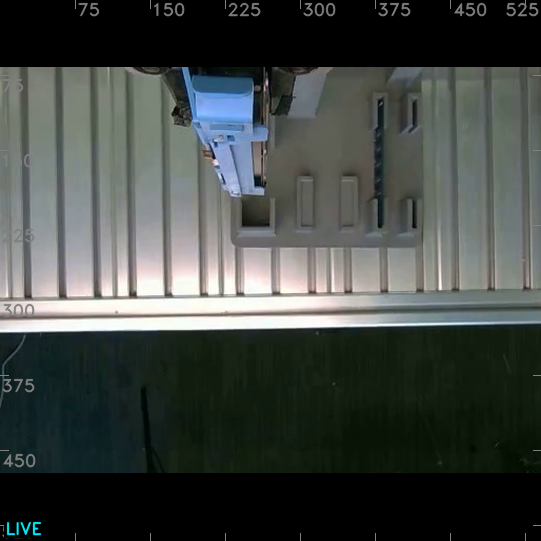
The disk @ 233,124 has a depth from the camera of 13.5 cm.
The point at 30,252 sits 45.4 cm from the camera.
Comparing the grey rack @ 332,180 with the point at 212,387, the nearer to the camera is the grey rack @ 332,180.
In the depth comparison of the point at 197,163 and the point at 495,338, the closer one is the point at 197,163.
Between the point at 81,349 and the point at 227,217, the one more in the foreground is the point at 227,217.
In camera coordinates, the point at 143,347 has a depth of 127.7 cm.
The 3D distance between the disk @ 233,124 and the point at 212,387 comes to 122.8 cm.
